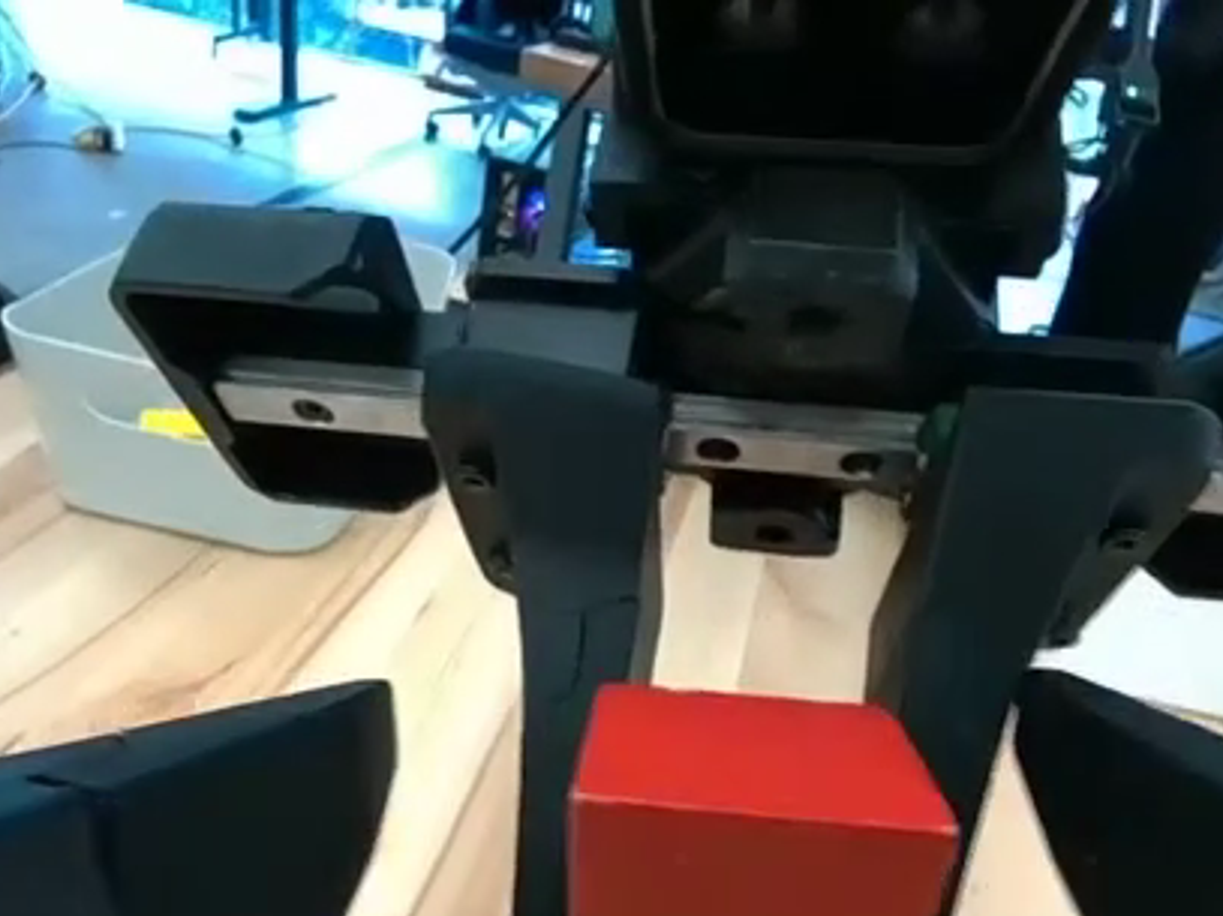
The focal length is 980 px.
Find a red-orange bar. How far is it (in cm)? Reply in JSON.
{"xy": [761, 815], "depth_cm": 7.6}
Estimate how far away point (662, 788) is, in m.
0.079
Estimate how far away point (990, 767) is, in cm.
11.3
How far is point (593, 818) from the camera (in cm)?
7.9
